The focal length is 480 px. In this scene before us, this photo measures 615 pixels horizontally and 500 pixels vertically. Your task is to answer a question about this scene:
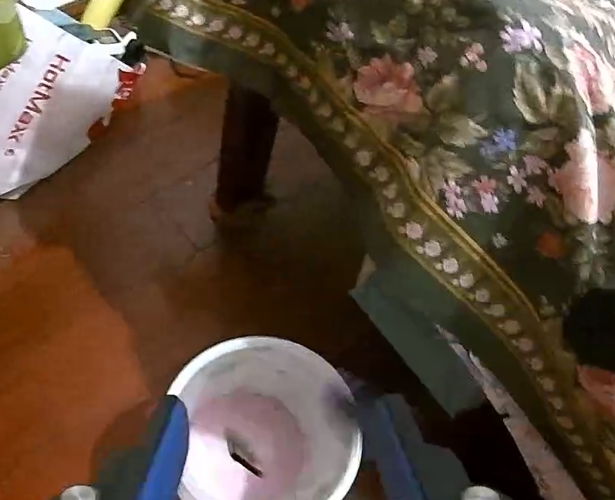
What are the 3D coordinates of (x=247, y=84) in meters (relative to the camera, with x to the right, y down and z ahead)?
(-0.053, -0.151, 0.411)

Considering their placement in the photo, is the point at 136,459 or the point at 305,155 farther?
the point at 305,155

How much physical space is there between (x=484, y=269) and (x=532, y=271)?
0.03 meters

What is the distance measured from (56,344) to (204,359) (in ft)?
0.94

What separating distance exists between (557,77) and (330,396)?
335 mm

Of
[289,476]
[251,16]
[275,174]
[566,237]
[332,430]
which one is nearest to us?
[566,237]

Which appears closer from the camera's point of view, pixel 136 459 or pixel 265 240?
pixel 136 459

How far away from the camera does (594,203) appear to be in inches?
10.03

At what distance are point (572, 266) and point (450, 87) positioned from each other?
137 millimetres

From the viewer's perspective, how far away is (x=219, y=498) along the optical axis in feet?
1.60

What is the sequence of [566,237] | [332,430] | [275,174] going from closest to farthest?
[566,237]
[332,430]
[275,174]

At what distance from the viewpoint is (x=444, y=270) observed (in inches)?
12.18

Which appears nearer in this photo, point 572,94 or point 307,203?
point 572,94

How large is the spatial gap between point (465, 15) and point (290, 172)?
0.53 metres

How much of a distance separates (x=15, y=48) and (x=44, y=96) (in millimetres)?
238

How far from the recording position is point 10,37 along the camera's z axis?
34.4 centimetres

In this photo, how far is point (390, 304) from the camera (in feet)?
2.08

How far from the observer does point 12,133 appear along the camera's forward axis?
1.881 feet

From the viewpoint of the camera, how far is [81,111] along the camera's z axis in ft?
2.13

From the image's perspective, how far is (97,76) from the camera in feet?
2.09

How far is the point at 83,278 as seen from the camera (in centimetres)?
60.8

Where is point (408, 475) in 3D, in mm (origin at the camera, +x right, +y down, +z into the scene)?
(21, 46, 88)

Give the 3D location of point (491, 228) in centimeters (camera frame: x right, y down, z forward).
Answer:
(12.1, -1.6, 29.6)
